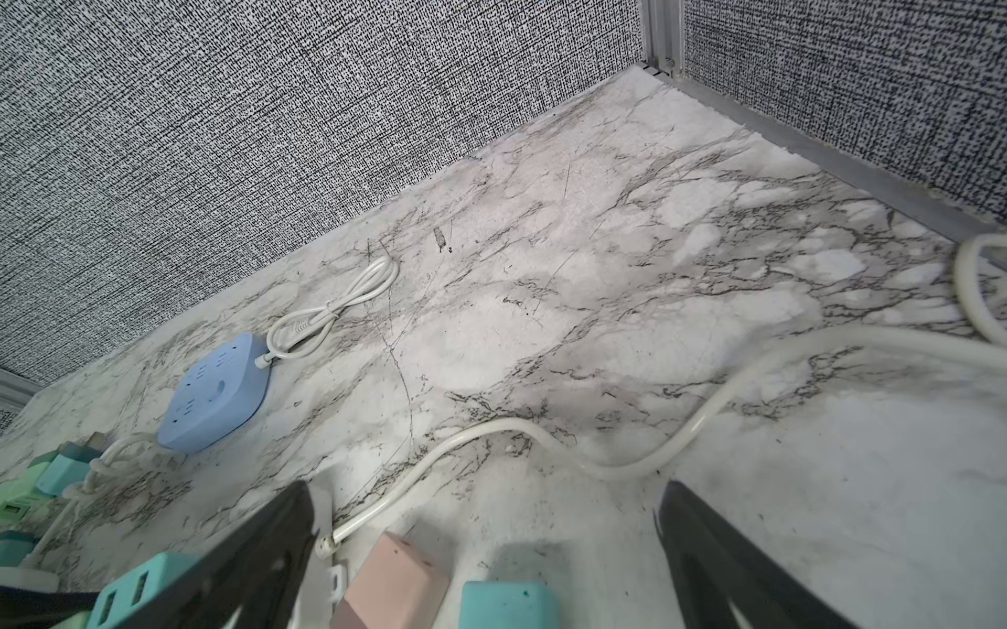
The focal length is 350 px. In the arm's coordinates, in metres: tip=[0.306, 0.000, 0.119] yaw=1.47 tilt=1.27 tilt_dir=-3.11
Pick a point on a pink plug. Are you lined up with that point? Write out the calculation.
Pink plug: at (392, 583)
Where the gripper would land if it went straight down: (586, 579)
Error right in the image ≈ -0.092 m
Error up in the image ≈ 0.000 m
Image right, in the arm's axes = (cos(yaw), sin(yaw)) = (cos(1.47), sin(1.47)) = (0.101, 0.995)
Image up, in the arm's axes = (-sin(yaw), cos(yaw)) = (-0.995, 0.101)
Move = error right * image right + error up * image up = -0.092 * (0.101, 0.995) + 0.000 * (-0.995, 0.101) = (-0.009, -0.092) m
Goal = tip + move = (0.306, 0.000) + (-0.009, -0.092) = (0.297, -0.092) m
Length of the move = sqrt((-0.009)^2 + (-0.092)^2) = 0.092 m
Lined up (within 0.02 m)? 0.092 >= 0.02, so no
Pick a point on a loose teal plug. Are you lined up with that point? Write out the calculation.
Loose teal plug: at (509, 604)
Where the gripper would land if it went straight down: (586, 579)
Error right in the image ≈ -0.030 m
Error up in the image ≈ -0.010 m
Image right, in the arm's axes = (cos(yaw), sin(yaw)) = (cos(1.47), sin(1.47)) = (0.101, 0.995)
Image up, in the arm's axes = (-sin(yaw), cos(yaw)) = (-0.995, 0.101)
Move = error right * image right + error up * image up = -0.030 * (0.101, 0.995) + (-0.010) * (-0.995, 0.101) = (0.007, -0.031) m
Goal = tip + move = (0.306, 0.000) + (0.007, -0.031) = (0.313, -0.031) m
Length of the move = sqrt(0.007^2 + (-0.031)^2) = 0.032 m
Lined up (within 0.02 m)? 0.032 >= 0.02, so no
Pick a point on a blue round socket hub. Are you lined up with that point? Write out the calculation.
Blue round socket hub: at (217, 394)
Where the gripper would land if it went straight down: (586, 579)
Error right in the image ≈ -0.318 m
Error up in the image ≈ 0.146 m
Image right, in the arm's axes = (cos(yaw), sin(yaw)) = (cos(1.47), sin(1.47)) = (0.101, 0.995)
Image up, in the arm's axes = (-sin(yaw), cos(yaw)) = (-0.995, 0.101)
Move = error right * image right + error up * image up = -0.318 * (0.101, 0.995) + 0.146 * (-0.995, 0.101) = (-0.177, -0.302) m
Goal = tip + move = (0.306, 0.000) + (-0.177, -0.302) = (0.129, -0.302) m
Length of the move = sqrt((-0.177)^2 + (-0.302)^2) = 0.350 m
Lined up (within 0.02 m)? 0.350 >= 0.02, so no
